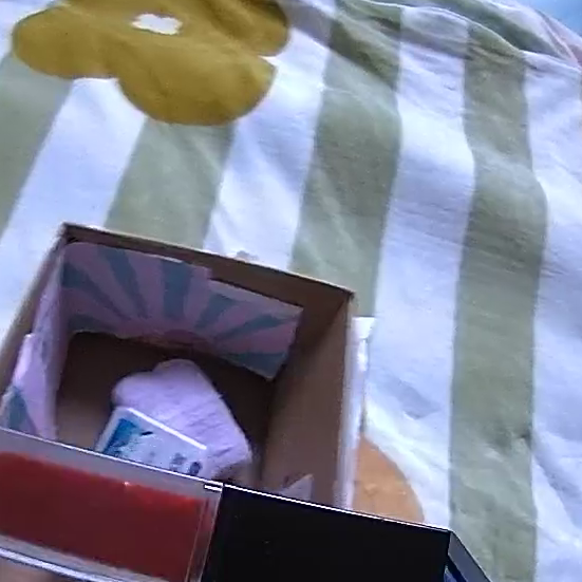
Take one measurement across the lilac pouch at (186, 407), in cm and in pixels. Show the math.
Physical span ≈ 8.1 cm
Edge pixels: (140, 372), (251, 457)
Span in the image = sqrt((251 - 140)^2 + (457 - 372)^2) = 140 px
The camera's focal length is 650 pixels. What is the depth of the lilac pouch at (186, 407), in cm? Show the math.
Depth = focal length * physical span / span in the image = 650 * 8.1 / 140 = 37.6 cm
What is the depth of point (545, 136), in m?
0.559
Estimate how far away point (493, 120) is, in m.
0.564
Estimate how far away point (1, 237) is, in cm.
43.9
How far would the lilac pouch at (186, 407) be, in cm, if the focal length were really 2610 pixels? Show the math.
Depth = focal length * physical span / span in the image = 2610 * 8.1 / 140 = 151.0 cm
